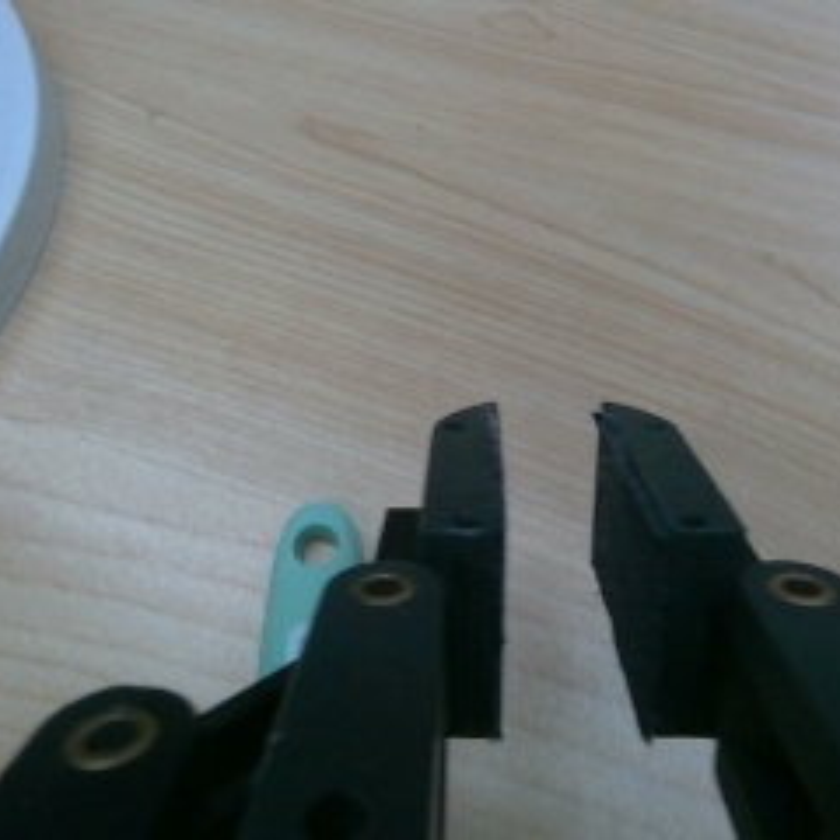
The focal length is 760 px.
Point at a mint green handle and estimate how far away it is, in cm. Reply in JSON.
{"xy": [320, 551], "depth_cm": 14.0}
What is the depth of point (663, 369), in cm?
16.3
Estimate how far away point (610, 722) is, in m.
0.13
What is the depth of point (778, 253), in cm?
18.0
